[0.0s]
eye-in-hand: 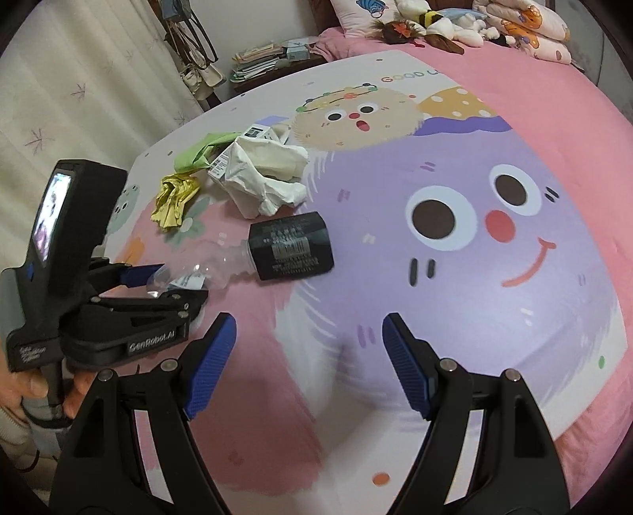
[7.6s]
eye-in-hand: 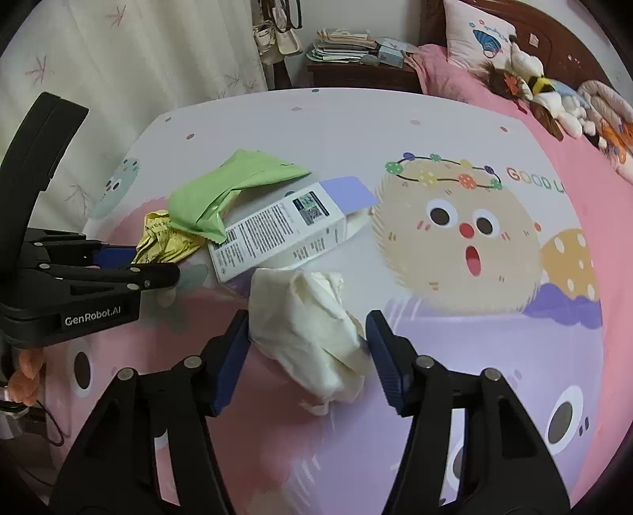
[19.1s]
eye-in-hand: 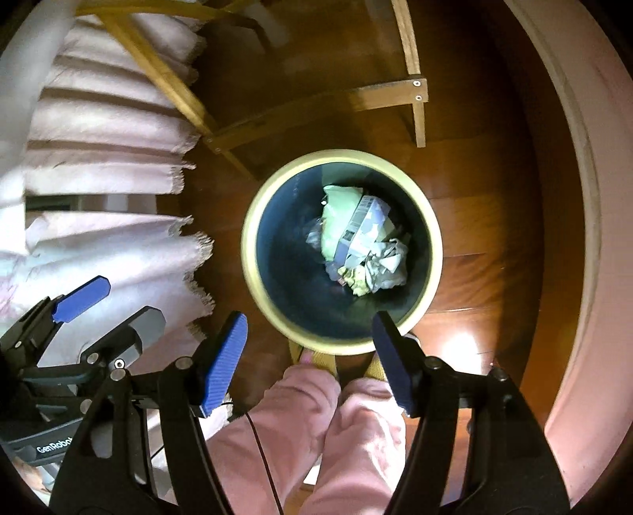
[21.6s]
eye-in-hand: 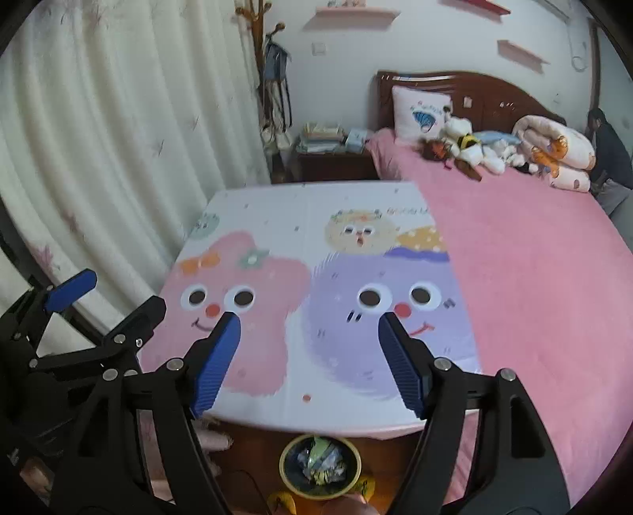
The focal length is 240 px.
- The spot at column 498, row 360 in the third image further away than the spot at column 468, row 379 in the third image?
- yes
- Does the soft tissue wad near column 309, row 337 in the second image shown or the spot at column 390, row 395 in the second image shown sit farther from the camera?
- the soft tissue wad near column 309, row 337 in the second image shown
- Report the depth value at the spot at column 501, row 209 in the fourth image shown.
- 94.3 centimeters
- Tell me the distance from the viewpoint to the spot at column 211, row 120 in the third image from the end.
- 29.9 centimeters
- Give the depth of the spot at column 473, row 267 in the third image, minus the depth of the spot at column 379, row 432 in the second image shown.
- 35.0 centimeters
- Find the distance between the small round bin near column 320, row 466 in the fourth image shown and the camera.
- 62.1 centimeters
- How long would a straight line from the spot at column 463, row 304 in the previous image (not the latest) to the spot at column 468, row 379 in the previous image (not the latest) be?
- 52.0 centimeters
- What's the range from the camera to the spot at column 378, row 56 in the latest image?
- 131.2 centimeters
